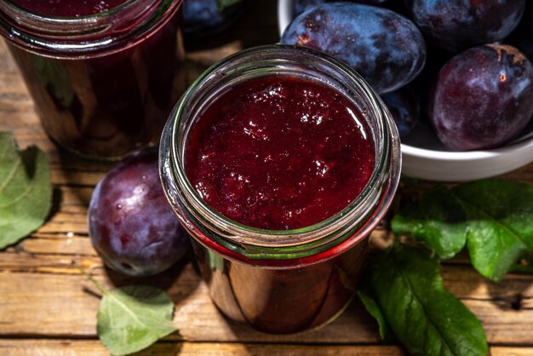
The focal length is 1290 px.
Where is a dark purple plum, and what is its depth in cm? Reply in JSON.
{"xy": [135, 219], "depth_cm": 48.7}
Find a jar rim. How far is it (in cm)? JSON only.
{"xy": [319, 228], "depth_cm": 41.4}
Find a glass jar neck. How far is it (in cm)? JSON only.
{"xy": [296, 238], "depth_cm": 41.5}
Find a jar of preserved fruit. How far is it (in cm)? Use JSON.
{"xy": [280, 183], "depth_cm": 43.6}
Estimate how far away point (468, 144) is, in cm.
47.6
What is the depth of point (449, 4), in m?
0.460
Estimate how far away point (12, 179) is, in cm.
52.0
